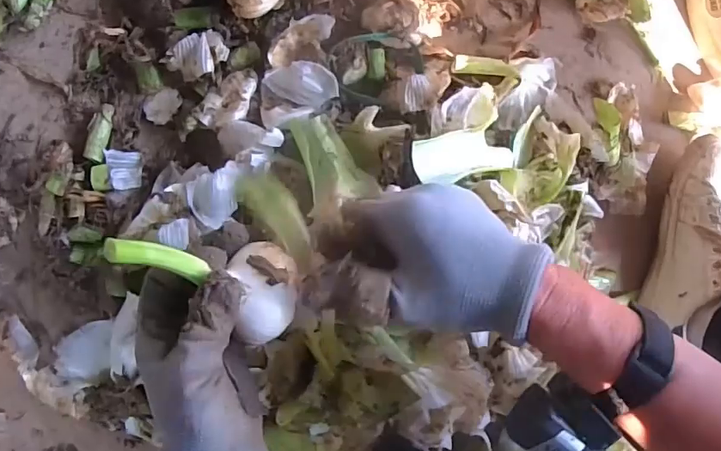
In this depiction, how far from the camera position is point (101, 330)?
0.40 meters

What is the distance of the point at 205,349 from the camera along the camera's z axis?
0.25 meters

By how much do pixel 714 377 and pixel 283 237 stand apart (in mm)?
256

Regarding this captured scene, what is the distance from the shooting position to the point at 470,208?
0.916ft

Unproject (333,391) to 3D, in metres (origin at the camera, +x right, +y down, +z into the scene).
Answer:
(-0.019, 0.105, 0.327)

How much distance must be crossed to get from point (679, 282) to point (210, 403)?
420 mm

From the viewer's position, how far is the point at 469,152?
1.197 ft

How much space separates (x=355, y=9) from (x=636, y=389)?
334mm

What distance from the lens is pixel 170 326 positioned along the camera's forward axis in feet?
0.87

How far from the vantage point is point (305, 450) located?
355 mm

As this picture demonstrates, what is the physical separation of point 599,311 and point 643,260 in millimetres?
300

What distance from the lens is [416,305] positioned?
0.25 metres

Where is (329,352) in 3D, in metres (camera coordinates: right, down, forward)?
(-0.021, 0.082, 0.338)

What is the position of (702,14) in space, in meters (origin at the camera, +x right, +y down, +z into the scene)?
(0.339, -0.245, 0.444)

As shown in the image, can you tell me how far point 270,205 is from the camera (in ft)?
1.01

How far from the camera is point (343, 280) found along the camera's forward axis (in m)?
0.26

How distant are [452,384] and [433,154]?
160mm
